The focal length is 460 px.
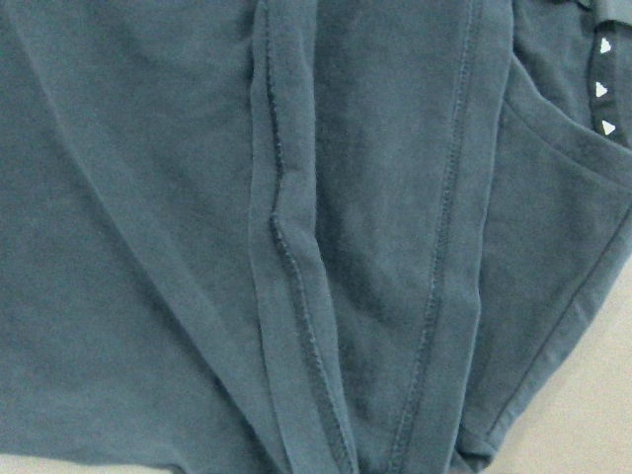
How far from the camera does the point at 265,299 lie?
19.2cm

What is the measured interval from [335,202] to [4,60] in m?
0.16

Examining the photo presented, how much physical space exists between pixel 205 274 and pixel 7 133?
0.11m

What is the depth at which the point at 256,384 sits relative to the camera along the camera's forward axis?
0.19 meters

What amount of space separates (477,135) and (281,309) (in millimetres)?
120

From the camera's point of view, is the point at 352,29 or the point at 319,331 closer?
the point at 319,331

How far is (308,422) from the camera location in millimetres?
183

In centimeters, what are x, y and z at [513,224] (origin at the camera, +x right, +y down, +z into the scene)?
(8.9, -0.5, 20.8)

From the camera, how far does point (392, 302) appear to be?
202 mm

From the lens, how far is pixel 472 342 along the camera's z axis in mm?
199

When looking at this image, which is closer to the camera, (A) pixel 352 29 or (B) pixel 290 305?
(B) pixel 290 305

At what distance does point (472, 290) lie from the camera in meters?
0.20

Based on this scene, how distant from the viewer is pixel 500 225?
8.19 inches

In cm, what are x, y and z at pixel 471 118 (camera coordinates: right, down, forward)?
(7.2, -5.5, 21.3)

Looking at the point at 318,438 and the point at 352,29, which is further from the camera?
the point at 352,29

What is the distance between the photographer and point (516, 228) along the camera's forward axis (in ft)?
0.68

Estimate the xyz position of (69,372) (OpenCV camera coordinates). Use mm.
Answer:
(-99, 55, 183)

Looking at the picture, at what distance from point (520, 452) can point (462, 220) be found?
105mm

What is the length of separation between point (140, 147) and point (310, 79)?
8.3cm

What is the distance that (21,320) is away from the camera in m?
0.19

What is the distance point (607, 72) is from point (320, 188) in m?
0.15
